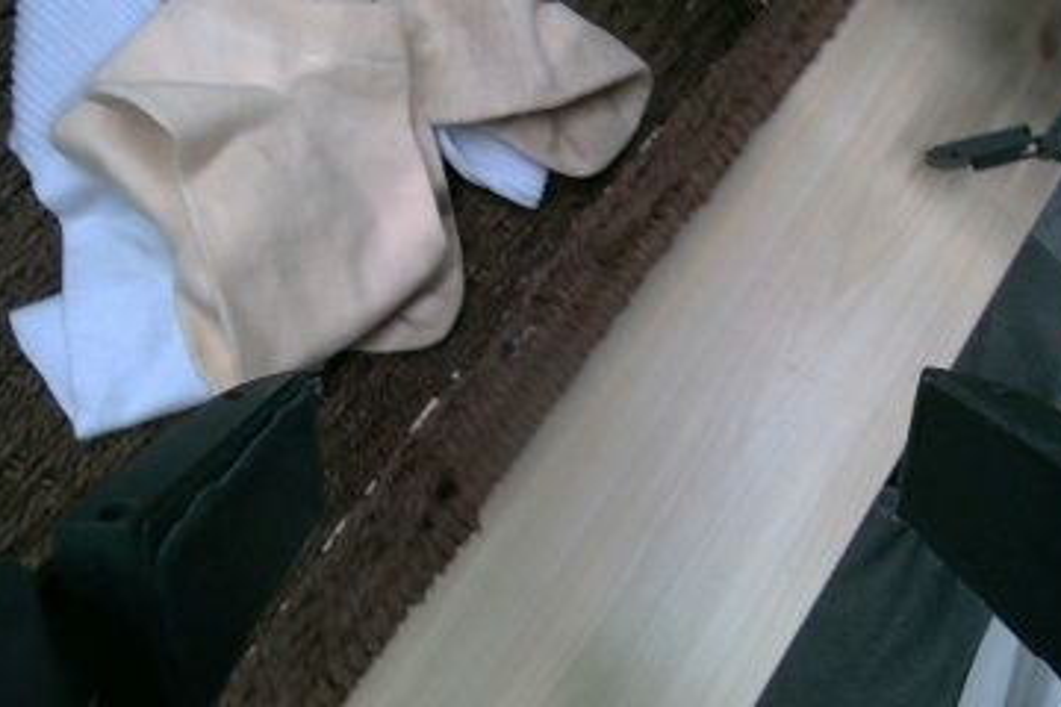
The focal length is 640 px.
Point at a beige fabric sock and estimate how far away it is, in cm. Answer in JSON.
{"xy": [246, 122], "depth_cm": 18.9}
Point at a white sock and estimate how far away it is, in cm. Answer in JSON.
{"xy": [98, 334], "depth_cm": 21.0}
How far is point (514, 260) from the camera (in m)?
0.256
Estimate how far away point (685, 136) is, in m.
0.207
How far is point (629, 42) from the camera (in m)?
0.270
